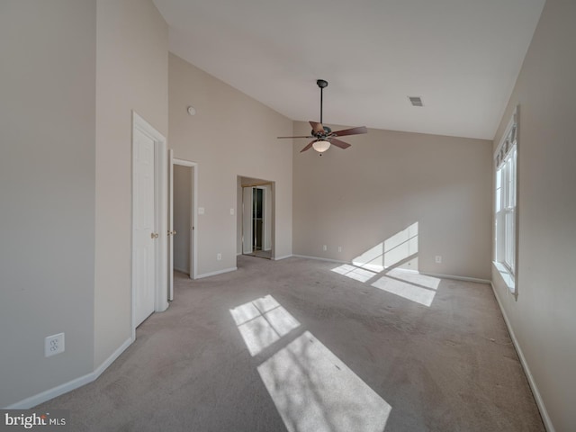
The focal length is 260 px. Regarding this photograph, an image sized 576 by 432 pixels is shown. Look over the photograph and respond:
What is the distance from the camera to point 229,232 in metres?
5.16

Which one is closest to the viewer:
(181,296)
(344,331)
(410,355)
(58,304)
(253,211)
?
(58,304)

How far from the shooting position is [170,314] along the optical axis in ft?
9.86

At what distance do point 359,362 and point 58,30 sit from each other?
3.18 meters

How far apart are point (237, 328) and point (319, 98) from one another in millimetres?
3857

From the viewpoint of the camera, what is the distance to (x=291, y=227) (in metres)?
6.89

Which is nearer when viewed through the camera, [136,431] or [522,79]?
[136,431]

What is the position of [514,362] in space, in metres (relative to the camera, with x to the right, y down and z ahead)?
(1.89, 1.22, 2.15)

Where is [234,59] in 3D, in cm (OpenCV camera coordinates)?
(-79, -232, 383)

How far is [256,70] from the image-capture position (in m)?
4.03

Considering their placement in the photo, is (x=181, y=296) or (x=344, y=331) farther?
(x=181, y=296)

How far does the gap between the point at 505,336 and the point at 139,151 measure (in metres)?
4.15

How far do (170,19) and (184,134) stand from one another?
157 centimetres

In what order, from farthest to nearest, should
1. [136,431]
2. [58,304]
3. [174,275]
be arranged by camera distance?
[174,275] → [58,304] → [136,431]

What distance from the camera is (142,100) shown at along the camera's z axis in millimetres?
2518

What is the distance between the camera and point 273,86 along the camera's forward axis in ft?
14.9

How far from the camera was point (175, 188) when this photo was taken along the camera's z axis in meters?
5.09

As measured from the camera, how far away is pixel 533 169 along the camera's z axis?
1.96m

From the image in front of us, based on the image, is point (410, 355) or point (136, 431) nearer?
point (136, 431)

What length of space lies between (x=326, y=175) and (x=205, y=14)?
4.12 m

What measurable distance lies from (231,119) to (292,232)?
3.24m

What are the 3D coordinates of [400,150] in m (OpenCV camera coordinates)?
(2.32, -1.34, 5.29)

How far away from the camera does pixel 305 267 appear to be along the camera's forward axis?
560 centimetres
